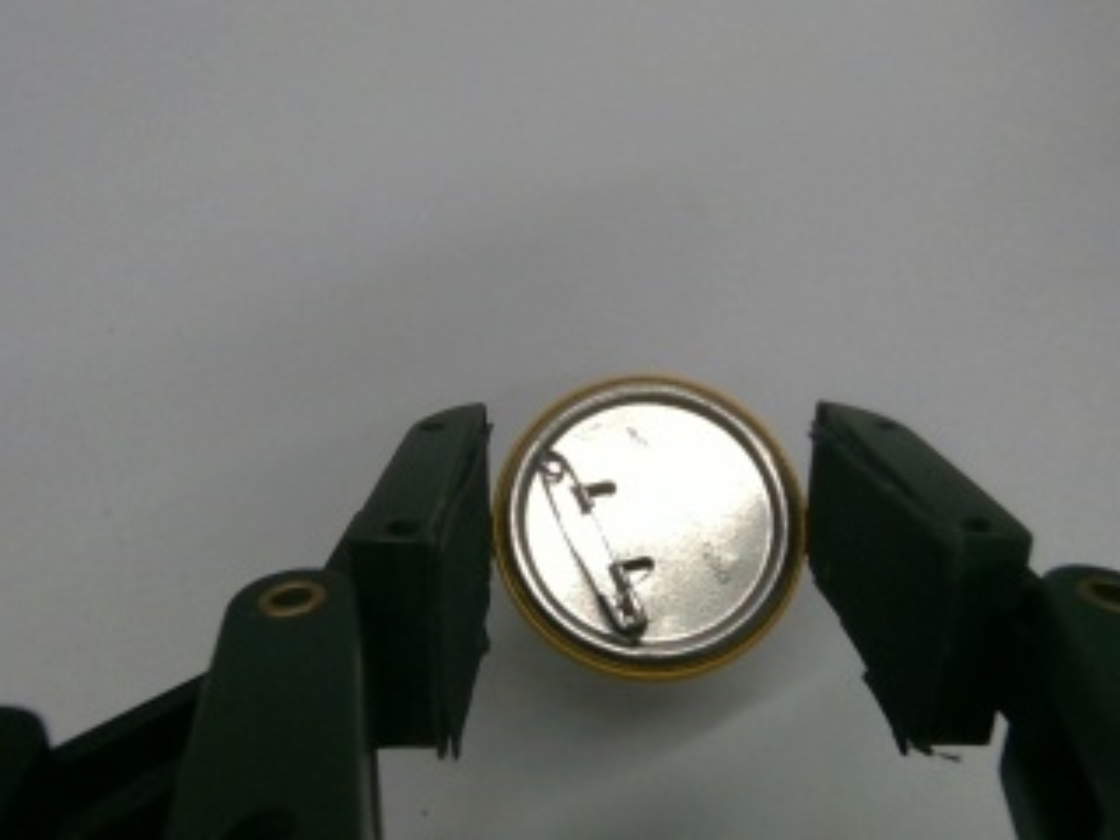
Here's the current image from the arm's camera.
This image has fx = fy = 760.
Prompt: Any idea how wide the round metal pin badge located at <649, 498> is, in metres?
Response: Roughly 0.036 metres.

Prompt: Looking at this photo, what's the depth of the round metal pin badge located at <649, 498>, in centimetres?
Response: Roughly 9.2 centimetres.

